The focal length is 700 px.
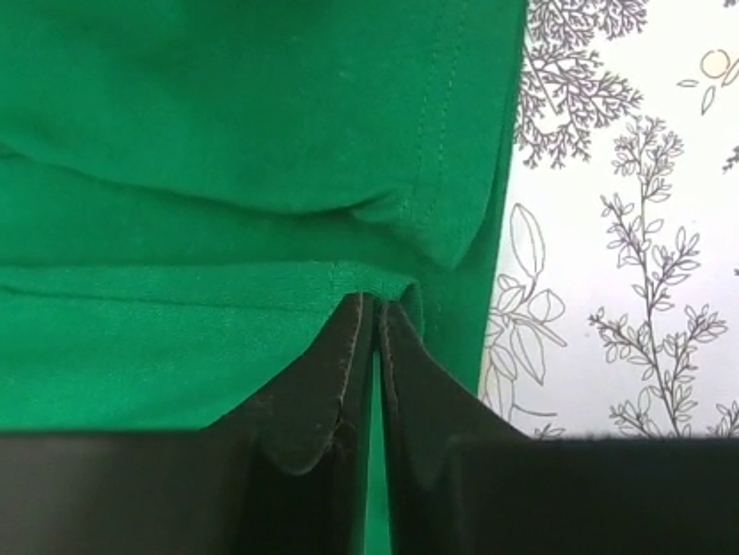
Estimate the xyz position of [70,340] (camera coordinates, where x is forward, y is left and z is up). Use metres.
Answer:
(0.213, 0.090, -0.019)

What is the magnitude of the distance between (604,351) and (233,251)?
0.357 ft

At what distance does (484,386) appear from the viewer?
0.198 metres

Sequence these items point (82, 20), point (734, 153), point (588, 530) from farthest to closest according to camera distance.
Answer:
point (82, 20), point (734, 153), point (588, 530)

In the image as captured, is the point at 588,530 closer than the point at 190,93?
Yes

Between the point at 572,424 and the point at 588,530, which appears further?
the point at 572,424

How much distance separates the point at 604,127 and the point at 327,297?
8.9 cm

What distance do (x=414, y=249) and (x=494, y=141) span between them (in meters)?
0.037

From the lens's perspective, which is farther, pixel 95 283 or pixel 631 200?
pixel 95 283

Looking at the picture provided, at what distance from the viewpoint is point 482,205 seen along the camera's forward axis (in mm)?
189

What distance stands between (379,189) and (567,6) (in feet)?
0.234

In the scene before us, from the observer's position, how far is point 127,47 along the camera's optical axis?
199 millimetres

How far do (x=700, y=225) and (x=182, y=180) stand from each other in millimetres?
144

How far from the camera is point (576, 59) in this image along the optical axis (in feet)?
0.604

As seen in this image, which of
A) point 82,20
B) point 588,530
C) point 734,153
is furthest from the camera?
point 82,20

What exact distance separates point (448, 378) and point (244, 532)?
6.7 cm

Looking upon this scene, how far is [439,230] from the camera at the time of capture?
191 mm

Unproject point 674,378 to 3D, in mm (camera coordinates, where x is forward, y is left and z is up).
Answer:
(190, -83, -27)

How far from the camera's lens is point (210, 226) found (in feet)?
0.675

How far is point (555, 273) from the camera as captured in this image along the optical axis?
0.192 meters

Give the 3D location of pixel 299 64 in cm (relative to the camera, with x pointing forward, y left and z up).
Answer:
(19.3, 2.0, 6.0)

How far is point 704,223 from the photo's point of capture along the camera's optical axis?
18.4 centimetres

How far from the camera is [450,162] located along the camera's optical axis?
190 mm
